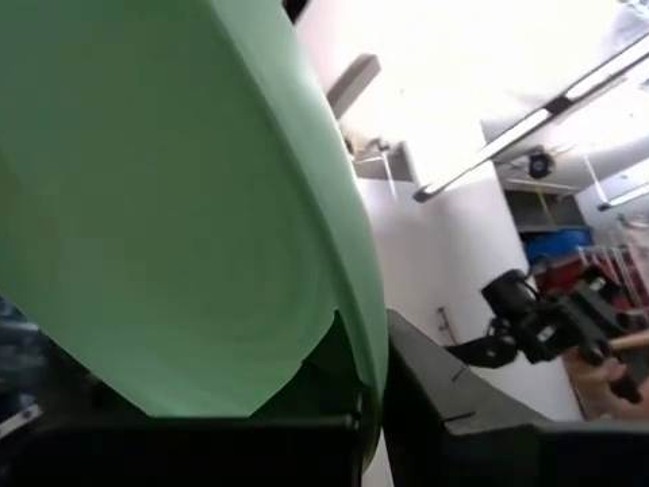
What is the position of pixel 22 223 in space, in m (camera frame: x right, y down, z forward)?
(-0.111, -0.007, 0.159)

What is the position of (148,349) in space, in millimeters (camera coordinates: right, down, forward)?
(-67, 40, 166)

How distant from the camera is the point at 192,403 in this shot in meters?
0.163

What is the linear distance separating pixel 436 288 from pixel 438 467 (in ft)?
8.137

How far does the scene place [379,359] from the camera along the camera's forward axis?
2.66 inches

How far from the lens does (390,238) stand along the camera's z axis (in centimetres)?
248.6

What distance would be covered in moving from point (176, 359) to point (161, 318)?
16 mm

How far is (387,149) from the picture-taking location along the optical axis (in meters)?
2.649

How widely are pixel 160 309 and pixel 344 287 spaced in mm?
115

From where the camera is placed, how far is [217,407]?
160 mm

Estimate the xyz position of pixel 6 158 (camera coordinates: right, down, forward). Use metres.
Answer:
(-0.108, -0.029, 0.146)

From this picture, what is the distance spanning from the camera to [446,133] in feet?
8.376

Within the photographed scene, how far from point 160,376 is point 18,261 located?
0.230ft

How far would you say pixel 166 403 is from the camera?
0.541 ft

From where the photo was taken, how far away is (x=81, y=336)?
0.171m

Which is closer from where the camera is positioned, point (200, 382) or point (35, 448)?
point (35, 448)

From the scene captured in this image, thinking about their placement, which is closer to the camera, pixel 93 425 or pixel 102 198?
pixel 93 425

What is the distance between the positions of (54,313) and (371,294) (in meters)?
0.155

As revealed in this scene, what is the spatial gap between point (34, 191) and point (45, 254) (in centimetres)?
2.6

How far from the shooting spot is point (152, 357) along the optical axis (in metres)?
0.166
